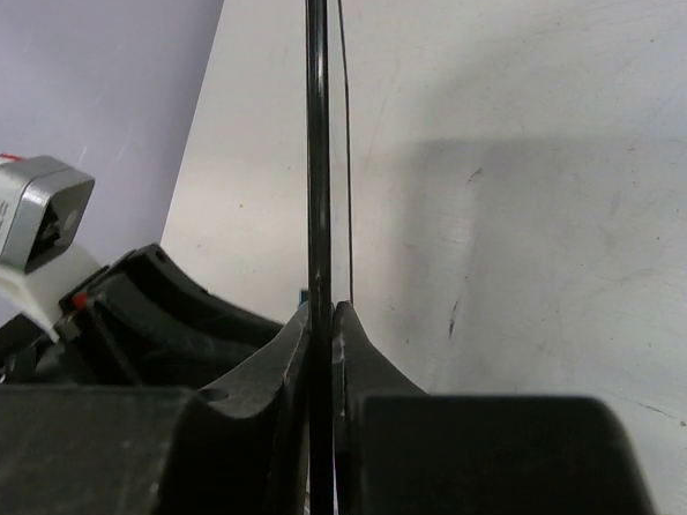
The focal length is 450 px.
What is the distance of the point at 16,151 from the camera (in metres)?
0.68

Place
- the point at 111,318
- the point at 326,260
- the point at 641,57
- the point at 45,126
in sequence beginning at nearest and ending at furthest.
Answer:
the point at 326,260, the point at 111,318, the point at 641,57, the point at 45,126

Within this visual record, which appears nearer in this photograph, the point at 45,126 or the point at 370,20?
the point at 370,20

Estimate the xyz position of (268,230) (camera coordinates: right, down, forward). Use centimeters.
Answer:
(-9.0, -3.3, 54.6)

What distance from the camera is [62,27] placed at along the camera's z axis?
68.8cm

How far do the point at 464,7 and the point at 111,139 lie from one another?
0.62m

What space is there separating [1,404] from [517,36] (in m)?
0.39

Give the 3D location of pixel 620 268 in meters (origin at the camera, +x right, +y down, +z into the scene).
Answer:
(0.162, 0.006, 0.261)

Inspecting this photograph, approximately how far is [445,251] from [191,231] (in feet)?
1.58

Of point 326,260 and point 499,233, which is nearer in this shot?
point 326,260

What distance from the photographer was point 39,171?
188 mm

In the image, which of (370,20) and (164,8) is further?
(164,8)

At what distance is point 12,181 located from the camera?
0.18 metres

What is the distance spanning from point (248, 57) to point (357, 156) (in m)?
0.33

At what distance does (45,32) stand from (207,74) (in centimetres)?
23.7

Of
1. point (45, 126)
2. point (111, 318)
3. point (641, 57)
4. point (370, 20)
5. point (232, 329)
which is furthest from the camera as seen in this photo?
point (45, 126)

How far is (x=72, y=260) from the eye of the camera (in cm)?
21.7

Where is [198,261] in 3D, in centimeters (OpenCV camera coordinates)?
(-21.7, 0.6, 67.5)

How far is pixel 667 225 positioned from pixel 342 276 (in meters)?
0.26

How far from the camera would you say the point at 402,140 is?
0.41 m

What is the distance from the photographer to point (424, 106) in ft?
1.30

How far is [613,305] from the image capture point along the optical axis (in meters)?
0.26

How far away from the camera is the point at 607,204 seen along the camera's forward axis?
10.73 inches
